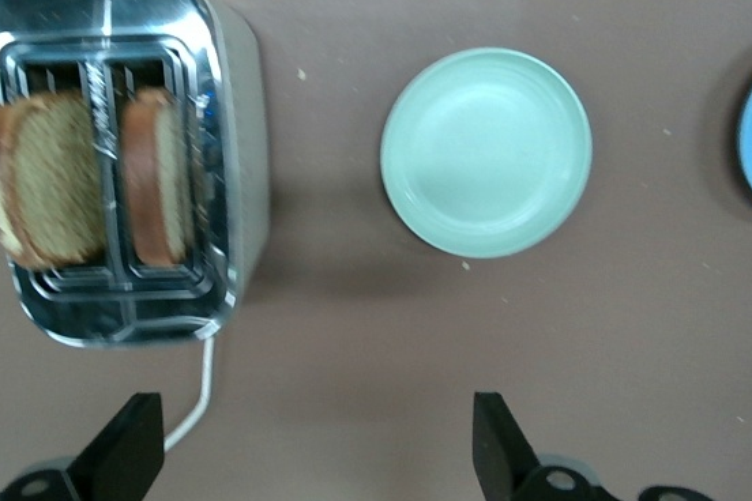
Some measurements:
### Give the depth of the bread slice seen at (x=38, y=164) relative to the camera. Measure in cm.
30.6 centimeters

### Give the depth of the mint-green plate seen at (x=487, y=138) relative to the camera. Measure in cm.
51.3 centimeters

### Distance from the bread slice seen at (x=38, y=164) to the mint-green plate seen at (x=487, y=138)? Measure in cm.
37.8 centimeters

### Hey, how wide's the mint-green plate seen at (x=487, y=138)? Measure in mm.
198 millimeters

